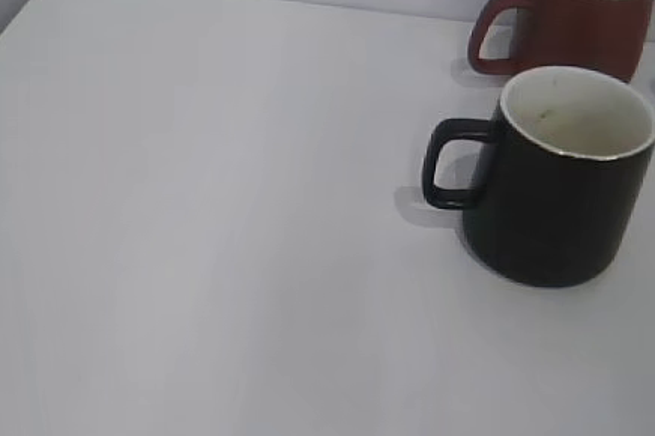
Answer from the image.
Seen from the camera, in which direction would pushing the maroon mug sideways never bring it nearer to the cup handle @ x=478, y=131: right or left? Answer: right
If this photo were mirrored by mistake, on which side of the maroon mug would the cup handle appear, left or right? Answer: right
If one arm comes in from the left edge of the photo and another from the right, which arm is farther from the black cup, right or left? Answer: left
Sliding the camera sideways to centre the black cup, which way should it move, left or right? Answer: right
